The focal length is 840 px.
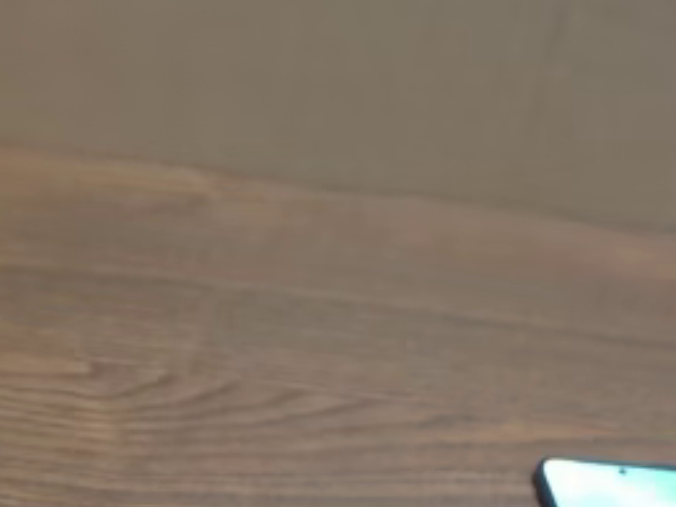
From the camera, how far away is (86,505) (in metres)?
0.317

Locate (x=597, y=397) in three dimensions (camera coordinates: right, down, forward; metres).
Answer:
(0.130, 0.073, 0.442)

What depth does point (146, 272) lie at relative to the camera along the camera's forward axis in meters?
0.479

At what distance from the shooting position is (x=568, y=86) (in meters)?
0.607

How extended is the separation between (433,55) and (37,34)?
0.910 feet

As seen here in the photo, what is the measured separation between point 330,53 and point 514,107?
5.33 inches

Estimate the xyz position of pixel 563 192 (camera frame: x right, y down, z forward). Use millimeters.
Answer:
(163, -44, 643)

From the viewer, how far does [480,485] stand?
368 millimetres

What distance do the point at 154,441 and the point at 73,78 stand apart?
0.333 meters

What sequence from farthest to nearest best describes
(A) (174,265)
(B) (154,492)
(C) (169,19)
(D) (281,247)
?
1. (C) (169,19)
2. (D) (281,247)
3. (A) (174,265)
4. (B) (154,492)

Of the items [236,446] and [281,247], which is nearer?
[236,446]

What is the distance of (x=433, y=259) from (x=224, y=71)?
0.199 metres

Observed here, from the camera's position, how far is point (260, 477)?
13.72 inches

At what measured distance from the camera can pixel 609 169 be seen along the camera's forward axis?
25.01 inches

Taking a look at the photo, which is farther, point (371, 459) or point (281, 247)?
point (281, 247)

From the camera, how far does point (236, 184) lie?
60.6cm

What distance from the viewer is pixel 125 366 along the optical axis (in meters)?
0.399

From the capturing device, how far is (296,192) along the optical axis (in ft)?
1.994

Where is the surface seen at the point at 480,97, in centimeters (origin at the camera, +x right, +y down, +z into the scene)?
(9.8, -11.0, 60.9)

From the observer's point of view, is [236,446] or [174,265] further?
[174,265]

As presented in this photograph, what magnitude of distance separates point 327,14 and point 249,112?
3.45 inches

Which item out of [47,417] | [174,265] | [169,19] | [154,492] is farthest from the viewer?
[169,19]

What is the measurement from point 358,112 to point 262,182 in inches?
3.35
